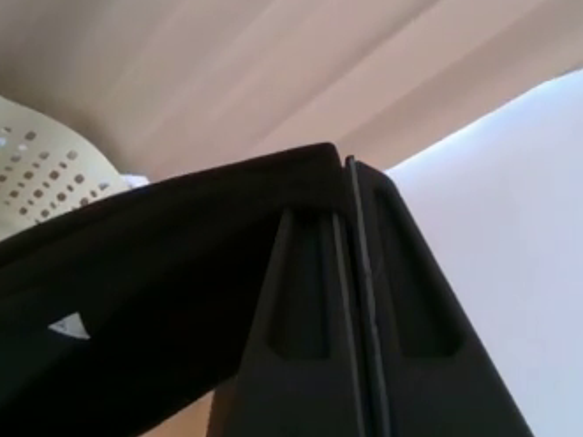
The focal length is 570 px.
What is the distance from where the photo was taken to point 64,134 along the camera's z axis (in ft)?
3.109

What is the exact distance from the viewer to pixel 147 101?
3.685 ft

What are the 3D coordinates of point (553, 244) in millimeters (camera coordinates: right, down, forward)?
(361, 35, 776)

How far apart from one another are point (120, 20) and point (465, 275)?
0.707m

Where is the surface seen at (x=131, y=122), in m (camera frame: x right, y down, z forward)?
(-0.330, -0.200, 1.184)

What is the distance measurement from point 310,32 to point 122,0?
0.314 metres

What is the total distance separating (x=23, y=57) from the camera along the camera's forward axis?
1053 millimetres

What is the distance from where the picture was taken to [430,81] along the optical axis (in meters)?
0.994

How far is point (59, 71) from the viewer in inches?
42.36

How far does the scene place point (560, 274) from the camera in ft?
2.457

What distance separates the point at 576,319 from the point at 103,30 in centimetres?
86.7

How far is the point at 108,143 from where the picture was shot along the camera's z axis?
1.243m

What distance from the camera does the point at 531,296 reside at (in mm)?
769

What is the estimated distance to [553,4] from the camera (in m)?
0.826

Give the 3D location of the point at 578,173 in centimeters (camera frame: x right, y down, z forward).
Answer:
(40.3, -6.3, 79.0)

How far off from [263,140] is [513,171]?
20.18 inches

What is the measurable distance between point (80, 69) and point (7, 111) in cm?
21.5

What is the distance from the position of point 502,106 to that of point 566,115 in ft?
0.407
